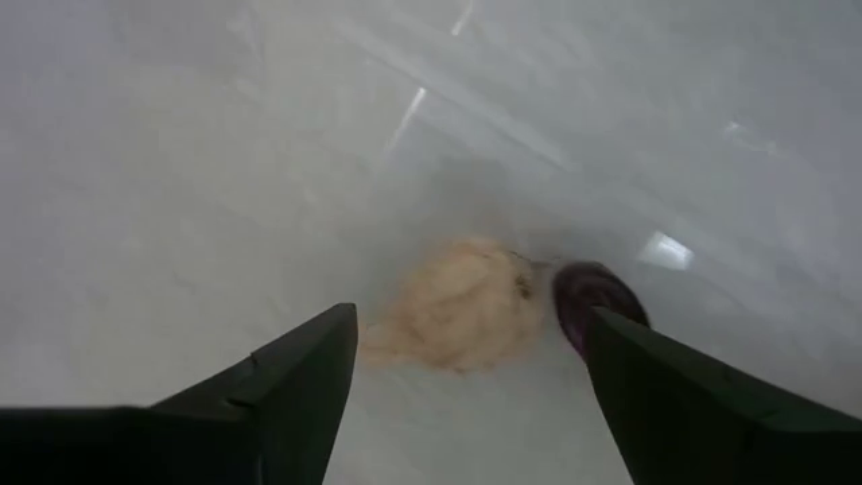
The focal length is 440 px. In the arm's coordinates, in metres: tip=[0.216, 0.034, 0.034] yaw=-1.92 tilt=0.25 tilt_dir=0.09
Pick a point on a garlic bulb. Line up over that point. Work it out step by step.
Garlic bulb: at (453, 309)
Spot straight below the gripper: (474, 311)
Gap right in the picture ≈ -0.005 m
Gap up in the picture ≈ 0.000 m
Picture right, in the arm's axes = (cos(yaw), sin(yaw)) = (cos(-1.92), sin(-1.92)) = (-0.342, -0.940)
Picture up, in the arm's axes = (-sin(yaw), cos(yaw)) = (0.940, -0.342)
Move = gap right · picture right + gap up · picture up = -0.005 · (-0.342, -0.940) + 0.000 · (0.940, -0.342) = (0.002, 0.005) m
Goal = tip + move = (0.216, 0.034) + (0.002, 0.005) = (0.218, 0.039) m
Distance to move = √(0.002² + 0.005²) = 0.005 m
Lined up before the move (within 0.02 m)? 0.005 < 0.02, so yes
